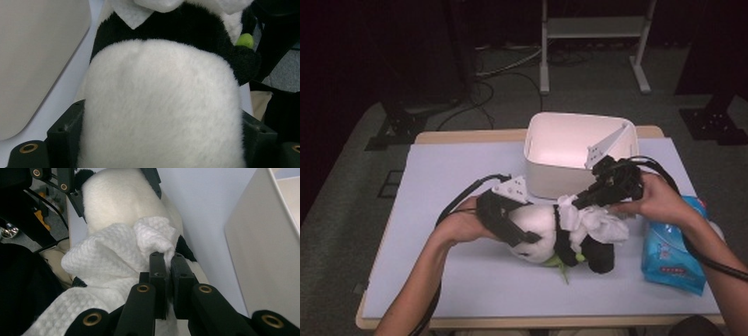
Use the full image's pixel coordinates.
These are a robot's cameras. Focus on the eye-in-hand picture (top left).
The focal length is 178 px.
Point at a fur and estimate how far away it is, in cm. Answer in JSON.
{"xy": [162, 113], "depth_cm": 7.4}
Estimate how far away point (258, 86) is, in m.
0.481
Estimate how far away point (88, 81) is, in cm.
9.1
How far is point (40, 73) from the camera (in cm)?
22.1
